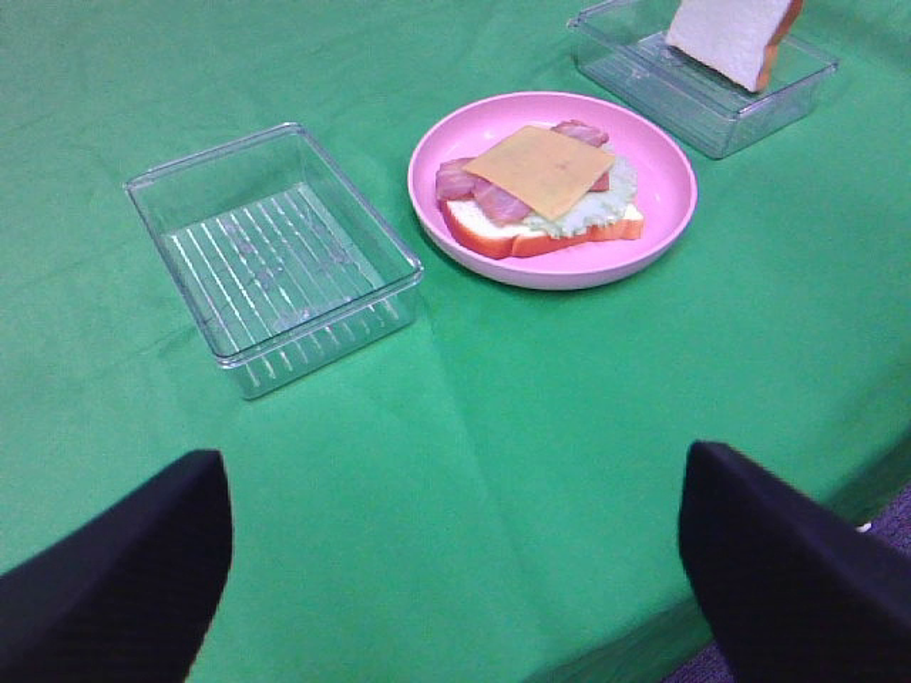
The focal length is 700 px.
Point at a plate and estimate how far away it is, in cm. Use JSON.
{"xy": [476, 127], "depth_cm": 57.7}
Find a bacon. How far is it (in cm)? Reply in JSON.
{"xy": [453, 181], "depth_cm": 52.2}
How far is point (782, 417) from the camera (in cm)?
42.0
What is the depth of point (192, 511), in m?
0.103
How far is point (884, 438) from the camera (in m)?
0.412
